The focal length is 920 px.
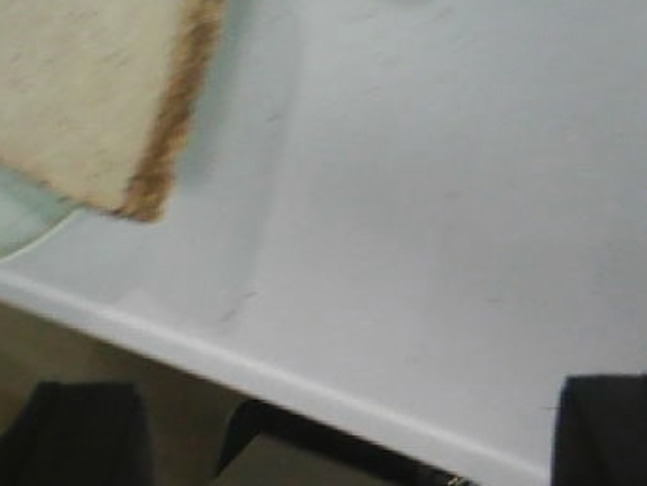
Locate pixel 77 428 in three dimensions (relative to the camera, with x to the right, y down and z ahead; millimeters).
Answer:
(-26, 20, 101)

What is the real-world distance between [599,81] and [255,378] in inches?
5.05

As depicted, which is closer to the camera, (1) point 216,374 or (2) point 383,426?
(2) point 383,426

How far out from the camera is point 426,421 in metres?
0.253

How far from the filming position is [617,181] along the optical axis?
236 millimetres

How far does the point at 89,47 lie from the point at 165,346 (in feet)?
0.307

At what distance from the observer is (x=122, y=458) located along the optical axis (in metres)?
0.099

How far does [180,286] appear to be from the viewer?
0.940 ft

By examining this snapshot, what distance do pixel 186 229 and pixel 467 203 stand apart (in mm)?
90

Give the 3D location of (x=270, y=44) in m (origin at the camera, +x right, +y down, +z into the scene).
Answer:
(-0.016, -0.060, 0.278)

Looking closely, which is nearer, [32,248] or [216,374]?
[216,374]

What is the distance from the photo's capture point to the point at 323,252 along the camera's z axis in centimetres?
26.7

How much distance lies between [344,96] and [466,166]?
42mm

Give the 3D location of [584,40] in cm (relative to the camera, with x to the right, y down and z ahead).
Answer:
(6.9, -5.3, 24.1)

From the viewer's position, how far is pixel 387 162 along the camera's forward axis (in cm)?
26.1

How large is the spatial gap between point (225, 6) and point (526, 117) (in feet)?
0.336

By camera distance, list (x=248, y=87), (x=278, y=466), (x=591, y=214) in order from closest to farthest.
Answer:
(x=591, y=214) → (x=248, y=87) → (x=278, y=466)

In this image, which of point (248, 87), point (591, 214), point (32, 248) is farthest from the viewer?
point (32, 248)

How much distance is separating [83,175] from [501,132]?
0.117 meters

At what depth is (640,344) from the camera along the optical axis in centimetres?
23.2

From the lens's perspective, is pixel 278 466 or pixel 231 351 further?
pixel 278 466

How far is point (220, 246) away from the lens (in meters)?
0.282

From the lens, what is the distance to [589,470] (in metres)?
0.101
